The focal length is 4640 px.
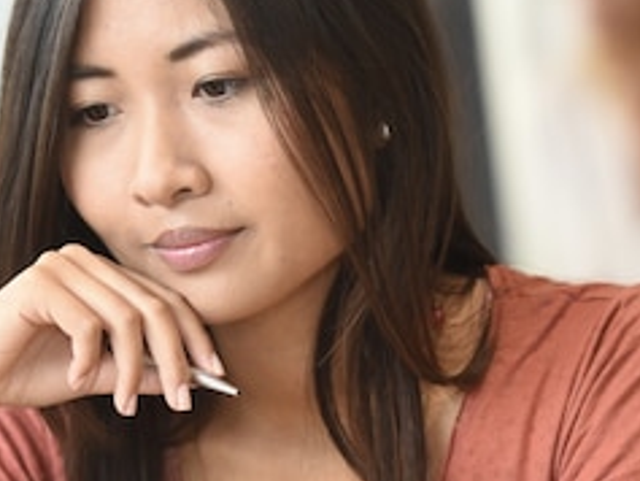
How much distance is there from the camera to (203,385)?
2.30 meters

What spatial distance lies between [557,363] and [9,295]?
30 cm

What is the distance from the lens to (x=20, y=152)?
2260mm

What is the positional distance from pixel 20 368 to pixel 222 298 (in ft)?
0.36

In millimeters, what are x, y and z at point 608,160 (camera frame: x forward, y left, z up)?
(8358, -520, 143)

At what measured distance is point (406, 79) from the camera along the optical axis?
7.54 feet

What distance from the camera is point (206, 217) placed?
223cm

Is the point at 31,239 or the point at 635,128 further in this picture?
the point at 635,128

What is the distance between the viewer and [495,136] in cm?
505

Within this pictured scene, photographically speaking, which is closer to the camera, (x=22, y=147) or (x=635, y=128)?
(x=22, y=147)

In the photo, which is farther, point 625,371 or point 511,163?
point 511,163

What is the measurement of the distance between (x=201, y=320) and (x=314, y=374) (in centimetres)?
15

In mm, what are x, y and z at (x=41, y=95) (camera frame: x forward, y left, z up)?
(2223, 133, 69)

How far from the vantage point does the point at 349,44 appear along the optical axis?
223 cm

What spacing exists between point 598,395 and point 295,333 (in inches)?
6.9

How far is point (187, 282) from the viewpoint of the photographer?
7.40 ft

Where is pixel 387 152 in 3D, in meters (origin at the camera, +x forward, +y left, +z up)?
(2.33, -0.03, 0.04)

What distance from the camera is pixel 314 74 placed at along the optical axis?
2.21 m

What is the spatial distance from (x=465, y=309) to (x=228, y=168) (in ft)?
0.89

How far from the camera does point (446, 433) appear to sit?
2.39 meters

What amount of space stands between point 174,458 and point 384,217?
194mm
